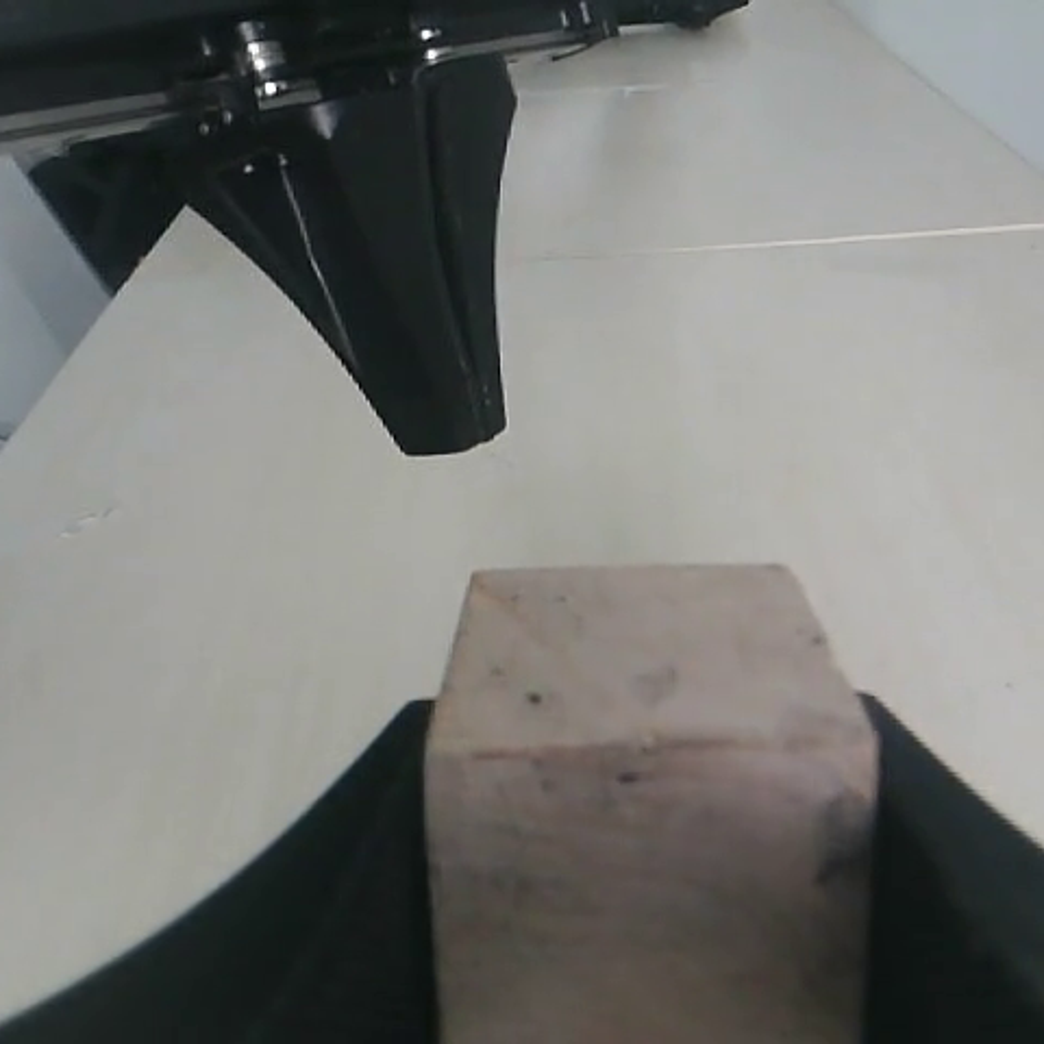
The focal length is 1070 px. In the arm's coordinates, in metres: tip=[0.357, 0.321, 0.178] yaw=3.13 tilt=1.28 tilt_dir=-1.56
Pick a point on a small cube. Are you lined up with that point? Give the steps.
Small cube: at (651, 816)
Where the gripper would land if lowered straight down: (640, 780)
Gap right in the picture ≈ 0.002 m
Gap up in the picture ≈ -0.023 m
Picture right, in the arm's axes = (cos(yaw), sin(yaw)) = (cos(3.13), sin(3.13)) = (-1.000, 0.012)
Picture up, in the arm's axes = (-sin(yaw), cos(yaw)) = (-0.012, -1.000)
Move = gap right · picture right + gap up · picture up = 0.002 · (-1.000, 0.012) + (-0.023) · (-0.012, -1.000) = (-0.002, 0.023) m
New position = tip + move = (0.357, 0.321) + (-0.002, 0.023) = (0.355, 0.344) m
Distance to move = √((-0.002)² + 0.023²) = 0.023 m
Lined up (within 0.02 m)? 0.023 ≥ 0.02, so no
